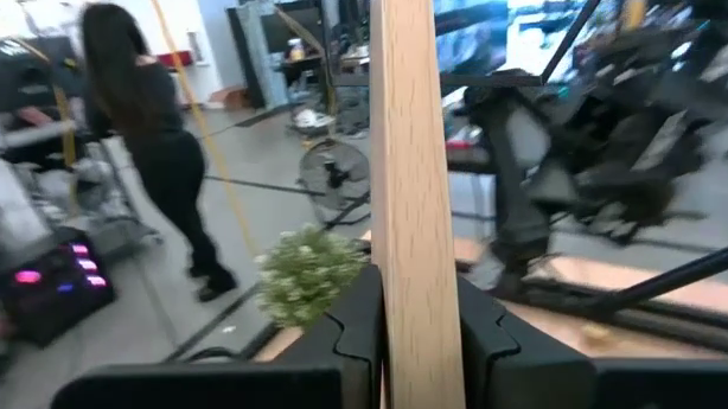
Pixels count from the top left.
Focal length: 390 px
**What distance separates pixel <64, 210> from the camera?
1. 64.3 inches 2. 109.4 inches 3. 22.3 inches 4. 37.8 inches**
2. 109.4 inches

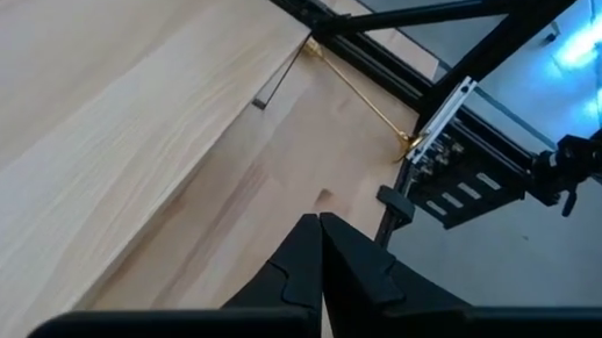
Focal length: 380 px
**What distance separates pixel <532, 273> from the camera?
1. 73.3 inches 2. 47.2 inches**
1. 73.3 inches

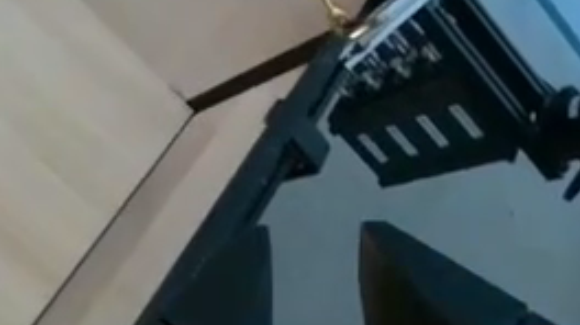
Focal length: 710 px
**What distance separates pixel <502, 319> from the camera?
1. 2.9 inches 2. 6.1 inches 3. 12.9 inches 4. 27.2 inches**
1. 2.9 inches

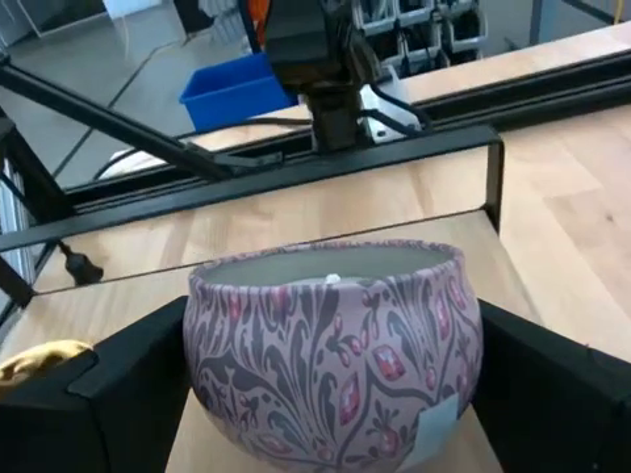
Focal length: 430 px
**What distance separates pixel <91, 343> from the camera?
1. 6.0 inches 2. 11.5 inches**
1. 6.0 inches

